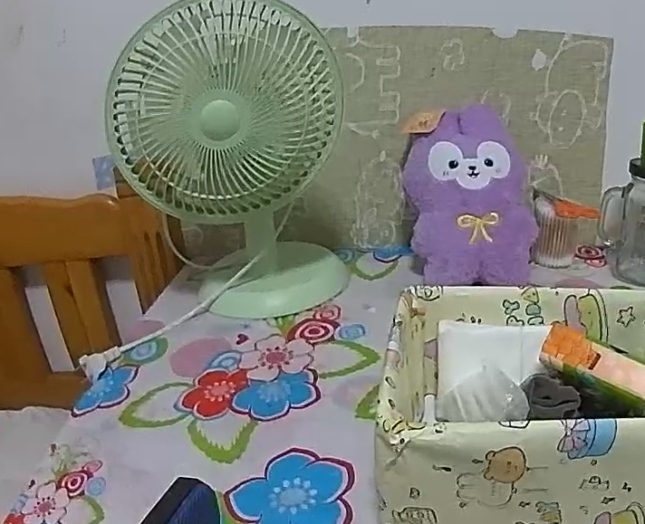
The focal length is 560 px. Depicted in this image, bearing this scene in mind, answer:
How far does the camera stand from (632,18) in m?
0.580

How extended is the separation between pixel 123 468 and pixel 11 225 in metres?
0.534

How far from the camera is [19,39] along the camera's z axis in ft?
2.240

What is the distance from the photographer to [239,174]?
49.3cm

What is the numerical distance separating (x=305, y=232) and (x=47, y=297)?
0.434 meters

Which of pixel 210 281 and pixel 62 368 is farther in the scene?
pixel 62 368

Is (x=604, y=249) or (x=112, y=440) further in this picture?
(x=604, y=249)

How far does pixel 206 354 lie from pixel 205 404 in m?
0.082

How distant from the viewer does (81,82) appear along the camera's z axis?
27.56 inches

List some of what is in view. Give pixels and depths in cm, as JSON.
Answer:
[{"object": "white folded cloth", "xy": [486, 347], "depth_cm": 35.7}, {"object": "orange pack", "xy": [598, 371], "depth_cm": 28.5}, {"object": "pale patterned box", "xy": [556, 479], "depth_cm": 23.8}, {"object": "green fan", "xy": [226, 143], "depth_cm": 47.3}, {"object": "purple plush", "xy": [471, 207], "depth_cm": 57.9}]

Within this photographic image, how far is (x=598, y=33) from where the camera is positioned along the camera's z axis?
1.956ft

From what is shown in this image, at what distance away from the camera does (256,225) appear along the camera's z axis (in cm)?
61.5

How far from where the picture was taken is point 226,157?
0.481 m

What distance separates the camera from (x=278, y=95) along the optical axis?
1.540 ft

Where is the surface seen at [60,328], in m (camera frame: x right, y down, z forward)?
(-0.425, 0.092, 0.819)

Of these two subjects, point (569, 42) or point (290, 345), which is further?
point (569, 42)

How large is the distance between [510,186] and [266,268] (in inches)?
11.27

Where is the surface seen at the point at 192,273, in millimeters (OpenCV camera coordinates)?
(-171, 13, 718)
